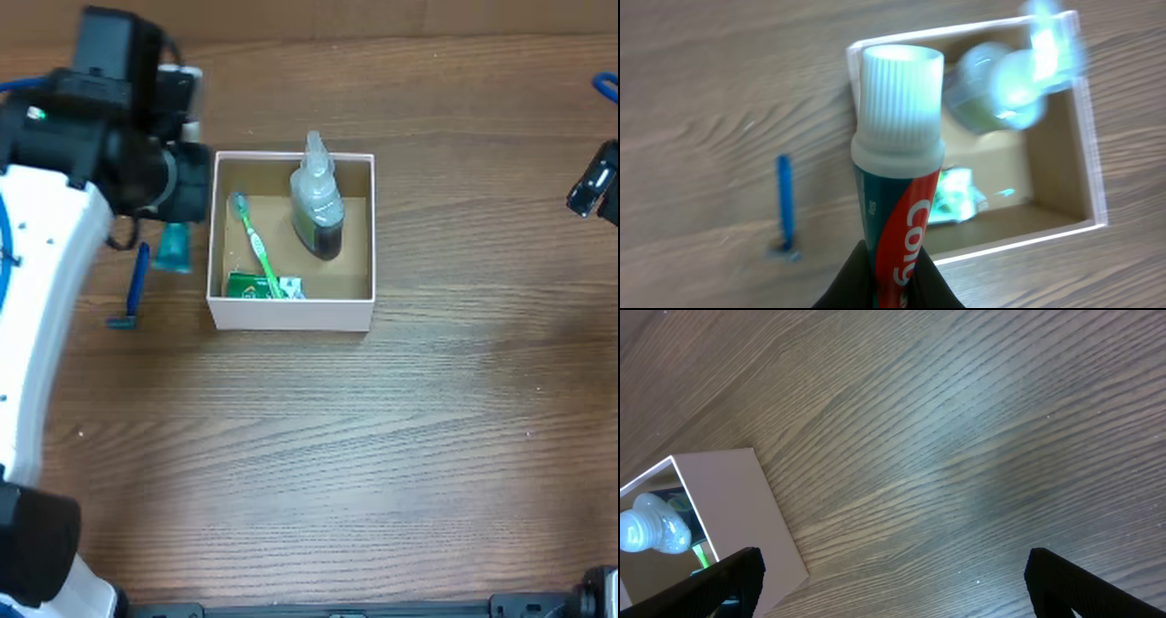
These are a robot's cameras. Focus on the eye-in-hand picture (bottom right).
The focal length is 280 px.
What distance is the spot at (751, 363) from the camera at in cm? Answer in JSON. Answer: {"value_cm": 35.1}
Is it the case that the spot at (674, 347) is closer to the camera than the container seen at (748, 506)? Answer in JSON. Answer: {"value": false}
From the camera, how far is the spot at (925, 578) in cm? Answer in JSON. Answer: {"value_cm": 31.1}
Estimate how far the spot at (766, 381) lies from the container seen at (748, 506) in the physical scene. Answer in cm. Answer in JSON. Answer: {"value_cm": 15.5}
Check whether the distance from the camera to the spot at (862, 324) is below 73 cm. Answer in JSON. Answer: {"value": true}
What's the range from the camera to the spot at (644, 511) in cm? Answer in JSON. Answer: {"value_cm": 27.8}
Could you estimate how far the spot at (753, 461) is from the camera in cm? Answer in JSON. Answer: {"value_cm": 35.8}
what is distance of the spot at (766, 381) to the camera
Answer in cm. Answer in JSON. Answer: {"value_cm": 34.7}
